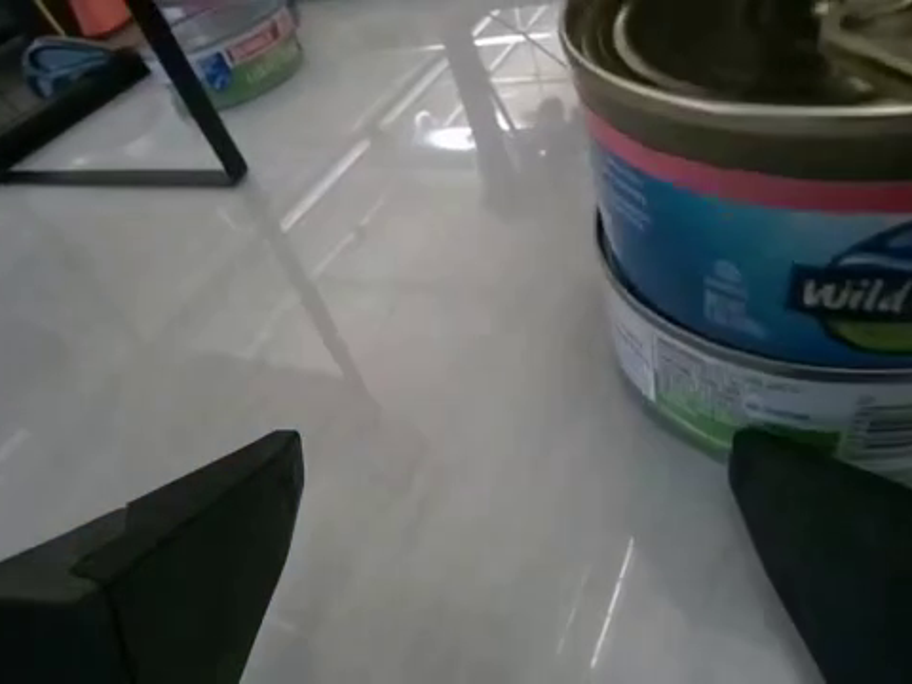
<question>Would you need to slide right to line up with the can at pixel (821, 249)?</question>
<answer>Yes.</answer>
